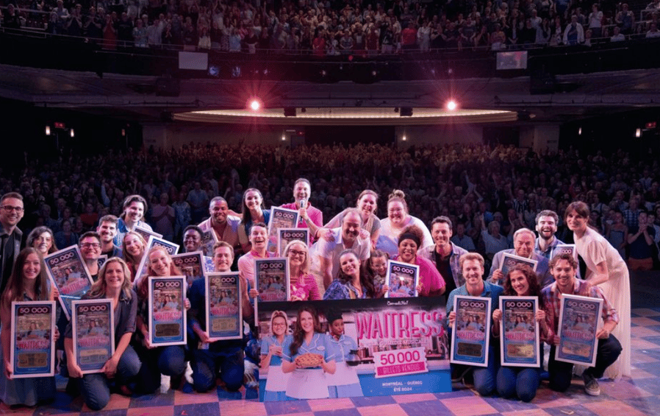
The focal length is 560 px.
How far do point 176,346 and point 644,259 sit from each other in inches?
334

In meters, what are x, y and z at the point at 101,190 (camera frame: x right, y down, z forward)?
(-4.68, -0.36, 11.36)

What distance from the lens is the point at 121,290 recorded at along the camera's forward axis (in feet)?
14.1

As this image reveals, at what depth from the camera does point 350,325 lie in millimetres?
4336

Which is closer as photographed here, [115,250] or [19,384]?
[19,384]

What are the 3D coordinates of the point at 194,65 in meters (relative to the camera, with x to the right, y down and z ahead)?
(-3.53, -3.71, 14.49)

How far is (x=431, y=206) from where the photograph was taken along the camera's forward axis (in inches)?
444

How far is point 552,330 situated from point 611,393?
75cm

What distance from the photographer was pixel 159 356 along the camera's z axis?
4.51 m

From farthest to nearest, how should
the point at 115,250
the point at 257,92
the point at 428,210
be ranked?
the point at 257,92, the point at 428,210, the point at 115,250

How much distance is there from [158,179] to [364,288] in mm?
8961

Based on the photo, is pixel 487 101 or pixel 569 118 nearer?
pixel 487 101

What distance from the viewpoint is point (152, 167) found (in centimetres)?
1345

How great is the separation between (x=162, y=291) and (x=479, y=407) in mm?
2603

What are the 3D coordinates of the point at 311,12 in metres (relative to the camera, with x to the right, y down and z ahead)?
(-0.56, -5.79, 16.59)

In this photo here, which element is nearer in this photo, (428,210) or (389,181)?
(428,210)

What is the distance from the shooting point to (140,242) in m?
4.83

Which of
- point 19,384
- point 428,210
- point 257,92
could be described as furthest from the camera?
point 257,92

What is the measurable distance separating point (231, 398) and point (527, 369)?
2347 mm

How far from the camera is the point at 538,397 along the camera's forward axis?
4483 millimetres

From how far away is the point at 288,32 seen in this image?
1569 cm

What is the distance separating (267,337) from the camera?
4.23 metres

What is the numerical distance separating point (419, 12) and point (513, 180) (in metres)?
6.40
